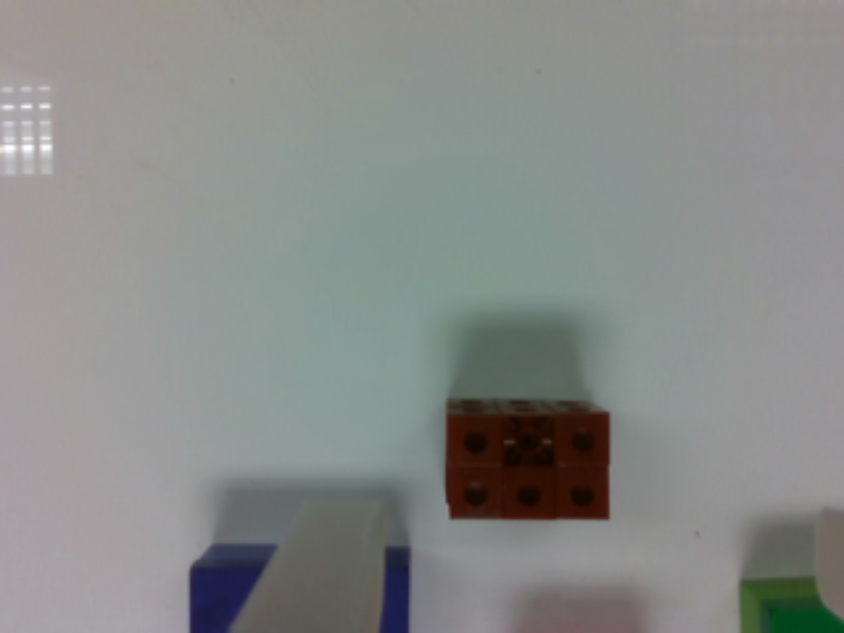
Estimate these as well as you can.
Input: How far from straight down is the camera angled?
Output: 3°.
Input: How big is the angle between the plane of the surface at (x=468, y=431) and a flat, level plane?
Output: 1°.
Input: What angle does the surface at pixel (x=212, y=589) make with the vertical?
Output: 88°.
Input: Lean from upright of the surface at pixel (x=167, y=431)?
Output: 90°.
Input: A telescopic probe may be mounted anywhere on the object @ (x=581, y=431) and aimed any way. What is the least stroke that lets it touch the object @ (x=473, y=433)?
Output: 1.8cm.
